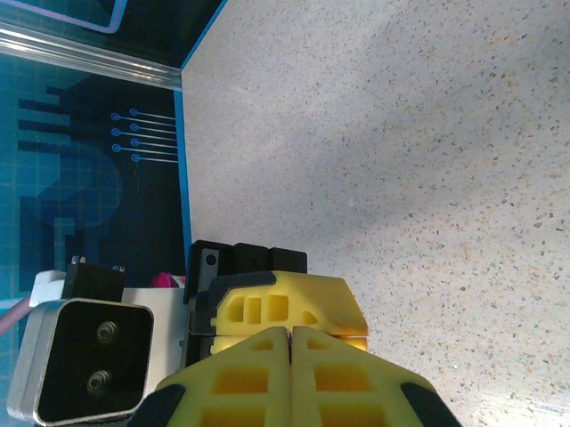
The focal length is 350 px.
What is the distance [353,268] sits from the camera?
36.3cm

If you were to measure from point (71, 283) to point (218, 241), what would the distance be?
488 millimetres

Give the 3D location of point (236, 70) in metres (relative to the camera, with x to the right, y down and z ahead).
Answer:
(-0.083, -0.244, 0.578)

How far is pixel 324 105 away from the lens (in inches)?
15.77

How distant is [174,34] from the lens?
736mm

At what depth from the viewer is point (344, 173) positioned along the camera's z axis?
37.6cm

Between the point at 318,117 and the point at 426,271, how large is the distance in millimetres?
215

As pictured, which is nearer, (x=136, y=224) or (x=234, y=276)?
(x=234, y=276)

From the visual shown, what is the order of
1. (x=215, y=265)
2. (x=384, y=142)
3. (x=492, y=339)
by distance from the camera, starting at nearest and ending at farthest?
(x=215, y=265), (x=492, y=339), (x=384, y=142)

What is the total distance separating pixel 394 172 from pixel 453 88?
0.08 meters

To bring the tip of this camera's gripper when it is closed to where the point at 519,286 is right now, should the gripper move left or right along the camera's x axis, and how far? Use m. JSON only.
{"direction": "right", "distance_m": 0.159}

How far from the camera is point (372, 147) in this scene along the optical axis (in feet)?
1.13

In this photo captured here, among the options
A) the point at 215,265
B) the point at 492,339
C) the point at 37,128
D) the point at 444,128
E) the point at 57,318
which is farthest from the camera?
the point at 37,128

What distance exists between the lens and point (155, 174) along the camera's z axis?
2.604 ft

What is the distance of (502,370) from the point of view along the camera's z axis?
0.807 ft

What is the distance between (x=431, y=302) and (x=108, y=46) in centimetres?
80.6

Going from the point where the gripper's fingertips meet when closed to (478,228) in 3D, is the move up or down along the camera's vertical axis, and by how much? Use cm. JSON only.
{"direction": "up", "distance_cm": 2.6}

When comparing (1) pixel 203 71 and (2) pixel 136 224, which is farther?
(2) pixel 136 224

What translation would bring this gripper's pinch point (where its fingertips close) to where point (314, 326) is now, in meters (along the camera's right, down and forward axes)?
(0.008, 0.003, 0.027)

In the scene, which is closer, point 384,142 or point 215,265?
point 215,265

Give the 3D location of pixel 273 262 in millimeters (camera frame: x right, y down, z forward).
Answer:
(-7, 26, 196)

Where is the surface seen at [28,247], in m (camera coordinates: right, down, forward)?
(-0.470, 0.056, 0.628)

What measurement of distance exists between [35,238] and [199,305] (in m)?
0.63

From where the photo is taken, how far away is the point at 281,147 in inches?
18.49

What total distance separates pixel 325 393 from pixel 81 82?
2.864 ft

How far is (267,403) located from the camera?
0.191 feet

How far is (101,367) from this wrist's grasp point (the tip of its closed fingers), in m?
0.08
